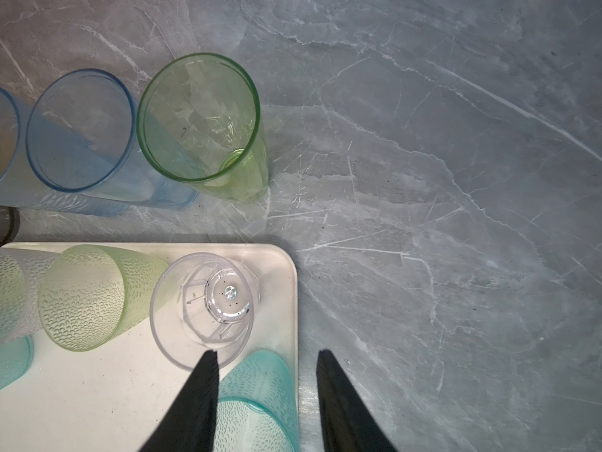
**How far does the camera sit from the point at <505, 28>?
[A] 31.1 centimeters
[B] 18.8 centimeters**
A

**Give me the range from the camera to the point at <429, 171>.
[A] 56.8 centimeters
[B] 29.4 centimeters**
B

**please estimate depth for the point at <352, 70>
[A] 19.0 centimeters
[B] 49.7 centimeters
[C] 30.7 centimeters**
C

